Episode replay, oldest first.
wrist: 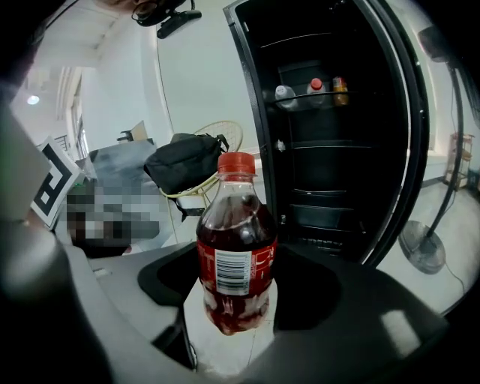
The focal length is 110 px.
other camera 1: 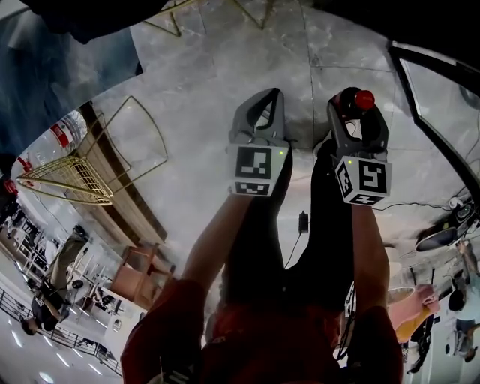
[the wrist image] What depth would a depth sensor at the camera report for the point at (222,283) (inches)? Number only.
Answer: 2
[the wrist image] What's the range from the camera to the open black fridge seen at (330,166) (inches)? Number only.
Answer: 18
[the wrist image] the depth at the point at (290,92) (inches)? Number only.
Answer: 10
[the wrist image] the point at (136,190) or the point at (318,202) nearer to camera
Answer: point at (318,202)
